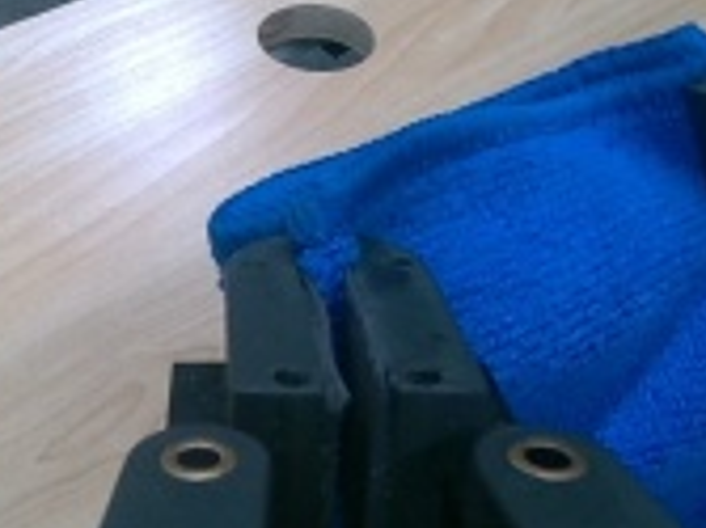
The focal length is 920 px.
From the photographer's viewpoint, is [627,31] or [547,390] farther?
[627,31]

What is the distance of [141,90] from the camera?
351 mm

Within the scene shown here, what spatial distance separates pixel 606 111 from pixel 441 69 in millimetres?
231

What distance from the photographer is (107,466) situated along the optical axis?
241 millimetres

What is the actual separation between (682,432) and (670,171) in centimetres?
4.4

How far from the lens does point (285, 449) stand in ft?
0.26

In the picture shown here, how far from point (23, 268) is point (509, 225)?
206mm

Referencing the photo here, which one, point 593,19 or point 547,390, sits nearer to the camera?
point 547,390

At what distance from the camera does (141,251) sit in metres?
0.29

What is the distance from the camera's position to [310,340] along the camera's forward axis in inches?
3.30

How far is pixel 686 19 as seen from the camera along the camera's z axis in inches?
16.82

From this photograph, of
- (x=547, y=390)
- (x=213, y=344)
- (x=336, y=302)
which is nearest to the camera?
(x=336, y=302)

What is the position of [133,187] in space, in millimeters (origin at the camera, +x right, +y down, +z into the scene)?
(-77, -27, 315)

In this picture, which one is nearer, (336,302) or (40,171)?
(336,302)

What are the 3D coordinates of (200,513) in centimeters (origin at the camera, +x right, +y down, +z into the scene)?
(-1.1, 1.7, 6.3)

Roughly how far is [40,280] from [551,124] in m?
0.19

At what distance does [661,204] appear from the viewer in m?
0.15

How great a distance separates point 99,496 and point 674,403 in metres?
0.15

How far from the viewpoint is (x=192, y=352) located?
269mm

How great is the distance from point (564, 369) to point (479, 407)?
0.04m

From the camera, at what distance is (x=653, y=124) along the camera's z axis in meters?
0.16

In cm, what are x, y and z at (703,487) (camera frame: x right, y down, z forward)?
(5.5, 3.6, 15.6)

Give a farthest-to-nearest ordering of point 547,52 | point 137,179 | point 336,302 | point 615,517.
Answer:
1. point 547,52
2. point 137,179
3. point 336,302
4. point 615,517
